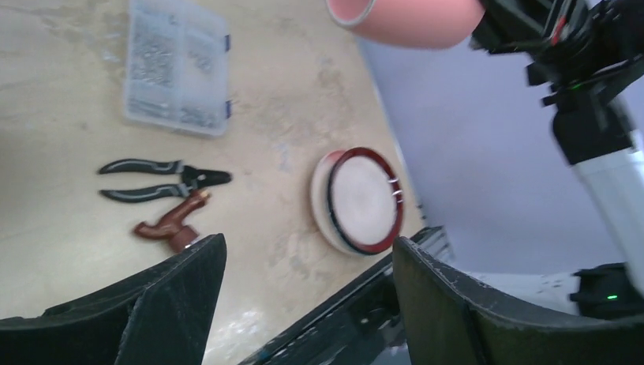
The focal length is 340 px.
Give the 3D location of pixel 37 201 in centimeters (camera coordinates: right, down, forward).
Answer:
(-31.7, 2.1, 37.8)

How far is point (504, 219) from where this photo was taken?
0.78 metres

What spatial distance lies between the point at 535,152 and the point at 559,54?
44.9 cm

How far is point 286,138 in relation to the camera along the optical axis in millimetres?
635

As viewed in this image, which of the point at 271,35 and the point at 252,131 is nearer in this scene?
the point at 252,131

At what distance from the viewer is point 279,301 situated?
54.4 cm

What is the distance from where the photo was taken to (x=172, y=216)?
44.8 centimetres

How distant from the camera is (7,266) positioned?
351 mm

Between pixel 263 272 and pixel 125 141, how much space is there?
10.77 inches

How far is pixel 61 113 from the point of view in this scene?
413 millimetres

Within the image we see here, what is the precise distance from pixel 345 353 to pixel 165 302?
579 mm

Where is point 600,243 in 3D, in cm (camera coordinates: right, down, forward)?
(55.0, 12.0, 65.8)

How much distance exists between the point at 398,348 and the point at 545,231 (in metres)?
0.40

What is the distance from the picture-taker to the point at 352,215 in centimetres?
62.8

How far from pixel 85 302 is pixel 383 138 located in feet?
2.62

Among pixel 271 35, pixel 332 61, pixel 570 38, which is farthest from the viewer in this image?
pixel 332 61

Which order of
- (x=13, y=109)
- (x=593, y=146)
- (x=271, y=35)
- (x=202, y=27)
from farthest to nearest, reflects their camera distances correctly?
(x=271, y=35) → (x=202, y=27) → (x=13, y=109) → (x=593, y=146)

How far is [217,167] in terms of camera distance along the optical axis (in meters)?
0.53

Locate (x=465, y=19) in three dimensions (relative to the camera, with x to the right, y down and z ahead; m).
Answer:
(0.104, -0.118, 0.245)

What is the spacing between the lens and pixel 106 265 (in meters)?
0.41

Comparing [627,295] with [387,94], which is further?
[387,94]

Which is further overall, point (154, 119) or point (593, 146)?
point (154, 119)

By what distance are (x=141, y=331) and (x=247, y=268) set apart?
1.506ft
